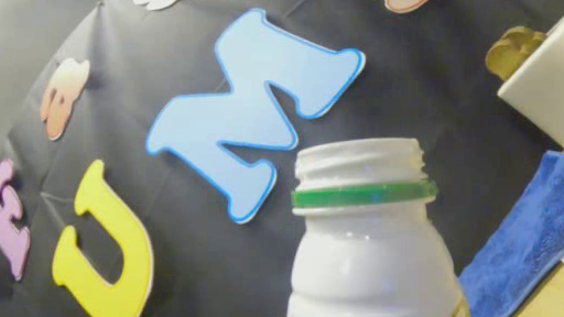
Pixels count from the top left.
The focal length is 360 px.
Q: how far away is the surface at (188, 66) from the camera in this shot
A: about 29.3 inches
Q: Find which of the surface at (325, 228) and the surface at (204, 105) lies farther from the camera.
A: the surface at (204, 105)
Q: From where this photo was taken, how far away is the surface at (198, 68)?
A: about 28.9 inches
